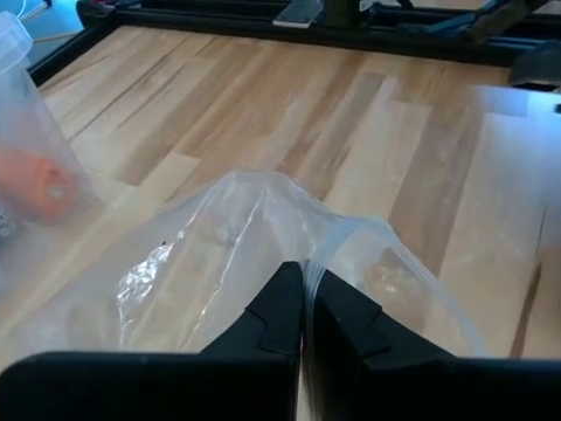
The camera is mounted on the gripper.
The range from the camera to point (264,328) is 7 centimetres.
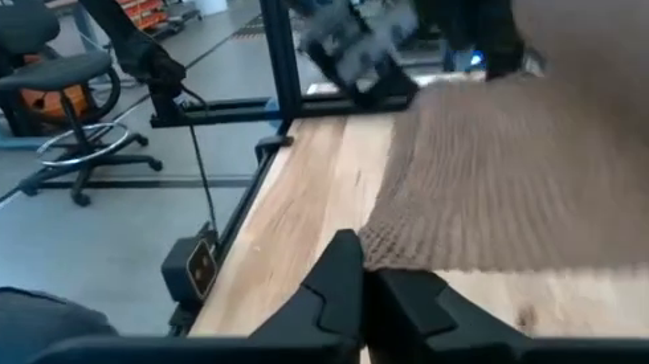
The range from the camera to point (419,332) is 6 centimetres.
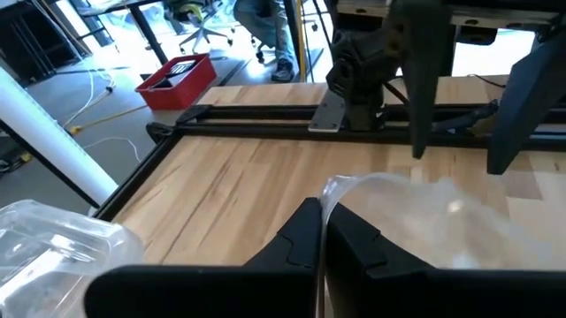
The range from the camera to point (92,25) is 401 centimetres.
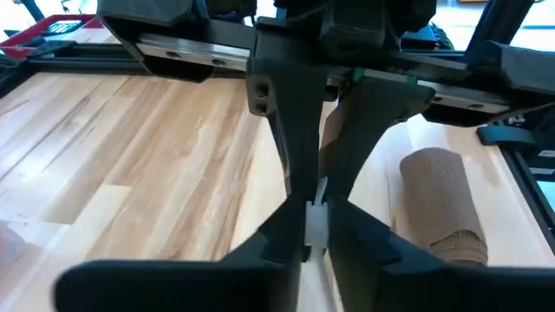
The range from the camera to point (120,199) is 30 centimetres.
